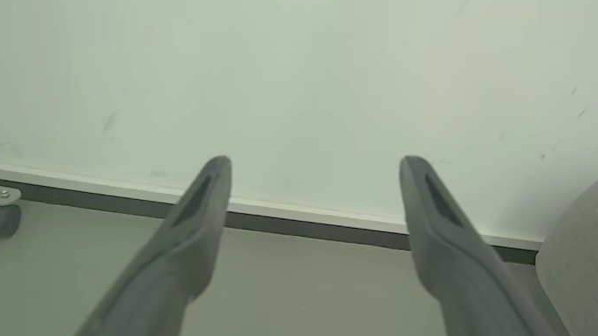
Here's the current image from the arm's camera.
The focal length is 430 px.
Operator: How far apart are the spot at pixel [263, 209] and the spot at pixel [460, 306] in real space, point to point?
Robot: around 71cm
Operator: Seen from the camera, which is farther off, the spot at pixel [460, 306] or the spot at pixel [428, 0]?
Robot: the spot at pixel [428, 0]
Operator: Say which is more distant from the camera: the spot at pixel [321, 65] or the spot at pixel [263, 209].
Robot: the spot at pixel [263, 209]
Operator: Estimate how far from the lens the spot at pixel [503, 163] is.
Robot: around 73cm
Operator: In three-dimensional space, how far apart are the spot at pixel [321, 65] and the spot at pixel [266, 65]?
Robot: around 8cm
